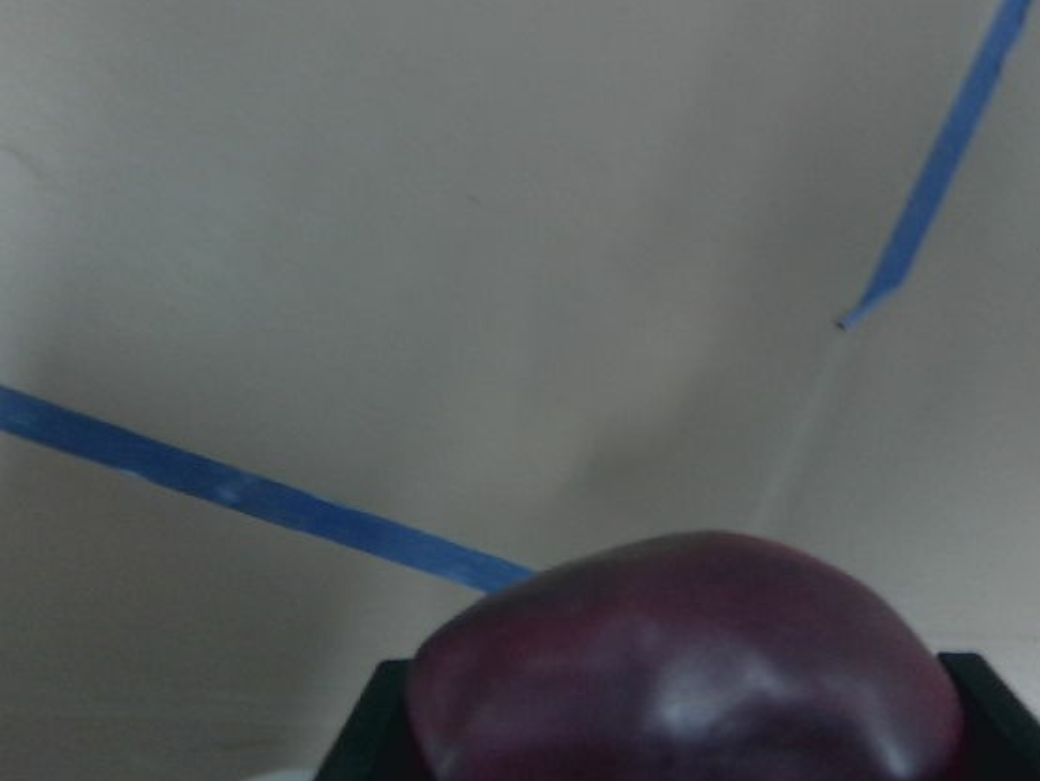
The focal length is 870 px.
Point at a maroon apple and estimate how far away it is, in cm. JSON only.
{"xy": [710, 671], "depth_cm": 13.1}
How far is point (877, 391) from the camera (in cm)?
25.2
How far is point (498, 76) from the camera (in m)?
0.218
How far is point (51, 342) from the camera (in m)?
0.202
